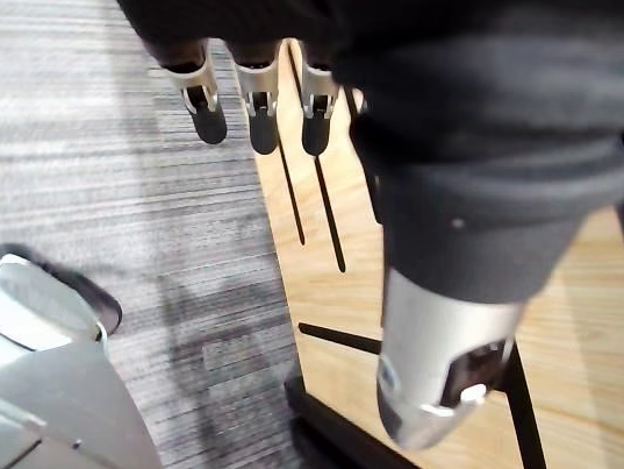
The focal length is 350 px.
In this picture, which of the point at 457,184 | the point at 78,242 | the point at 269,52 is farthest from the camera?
the point at 78,242

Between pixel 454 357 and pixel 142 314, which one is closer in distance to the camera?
pixel 454 357

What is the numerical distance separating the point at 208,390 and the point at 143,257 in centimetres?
26.5

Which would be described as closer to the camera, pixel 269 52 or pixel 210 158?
pixel 269 52

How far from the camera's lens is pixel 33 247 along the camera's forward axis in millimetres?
559

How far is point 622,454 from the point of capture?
15.3 cm

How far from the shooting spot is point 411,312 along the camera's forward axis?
0.207 ft

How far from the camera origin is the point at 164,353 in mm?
610

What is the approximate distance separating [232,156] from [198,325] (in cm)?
33.2

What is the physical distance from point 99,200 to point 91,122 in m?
0.146

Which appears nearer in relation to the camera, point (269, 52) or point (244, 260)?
point (269, 52)

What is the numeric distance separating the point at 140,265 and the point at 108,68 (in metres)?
0.378

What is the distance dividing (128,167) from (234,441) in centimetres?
53.3

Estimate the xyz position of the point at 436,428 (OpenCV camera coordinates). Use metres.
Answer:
(0.024, 0.037, 0.069)

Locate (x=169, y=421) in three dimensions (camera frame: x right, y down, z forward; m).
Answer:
(-0.247, 0.323, 0.602)

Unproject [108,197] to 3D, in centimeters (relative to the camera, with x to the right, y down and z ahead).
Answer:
(-36.0, -6.6, 61.0)

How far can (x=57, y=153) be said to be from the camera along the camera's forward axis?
59.4 cm

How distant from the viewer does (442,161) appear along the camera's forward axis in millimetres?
51

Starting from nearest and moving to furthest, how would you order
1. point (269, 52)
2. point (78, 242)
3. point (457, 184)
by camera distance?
point (457, 184), point (269, 52), point (78, 242)

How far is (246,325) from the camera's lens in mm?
664

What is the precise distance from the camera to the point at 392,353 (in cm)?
6.8

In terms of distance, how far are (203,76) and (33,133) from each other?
63.6 centimetres

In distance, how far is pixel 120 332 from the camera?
0.590 m
